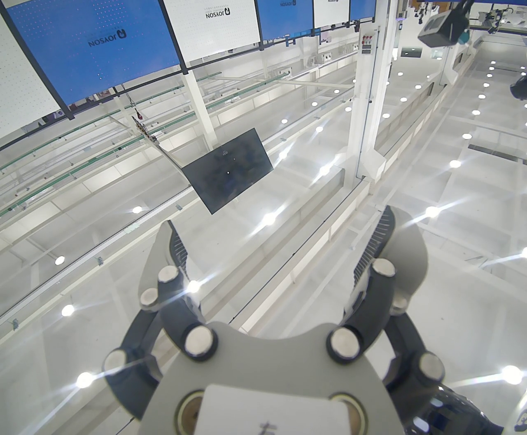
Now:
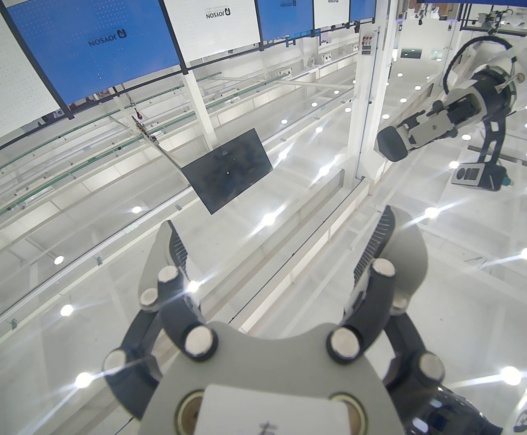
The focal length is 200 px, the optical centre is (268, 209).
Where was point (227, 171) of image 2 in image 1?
[227, 171]
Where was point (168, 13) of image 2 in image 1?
[168, 13]
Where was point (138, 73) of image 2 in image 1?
[138, 73]
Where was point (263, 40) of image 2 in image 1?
[263, 40]
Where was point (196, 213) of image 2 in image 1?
[196, 213]
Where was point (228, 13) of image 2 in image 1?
[227, 13]
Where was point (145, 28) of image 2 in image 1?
[145, 28]
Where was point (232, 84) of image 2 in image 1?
[232, 84]
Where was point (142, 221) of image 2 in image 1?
[142, 221]
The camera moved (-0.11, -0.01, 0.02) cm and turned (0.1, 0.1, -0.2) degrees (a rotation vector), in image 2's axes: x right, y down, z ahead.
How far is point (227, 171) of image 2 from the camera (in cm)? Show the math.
Same point in image 1: (227, 171)
Lens distortion: small
With the camera's turn undone = (227, 171) rotated by (-0.1, -0.1, 0.2) degrees = (227, 171)
Parallax in x = 227 - 227 = 0 px, too small to triangulate
Depth by eye ~ 310.3 cm
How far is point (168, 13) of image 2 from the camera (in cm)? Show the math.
Same point in image 1: (168, 13)
Lens distortion: too large to triangulate
Depth by eye ~ 208.2 cm
